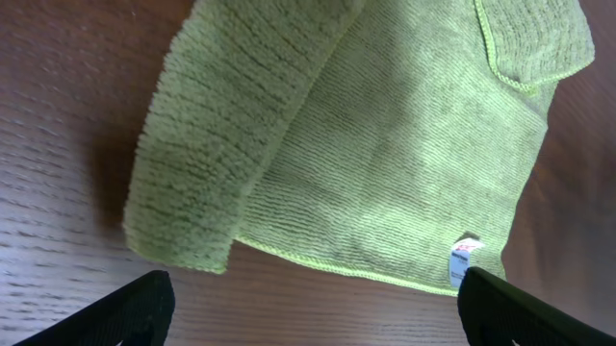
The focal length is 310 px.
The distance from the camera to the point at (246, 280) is 146mm.
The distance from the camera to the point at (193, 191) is 112mm.
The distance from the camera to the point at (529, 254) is 274mm.
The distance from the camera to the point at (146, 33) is 111mm.
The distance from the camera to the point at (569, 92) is 261mm.
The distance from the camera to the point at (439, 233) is 201mm.
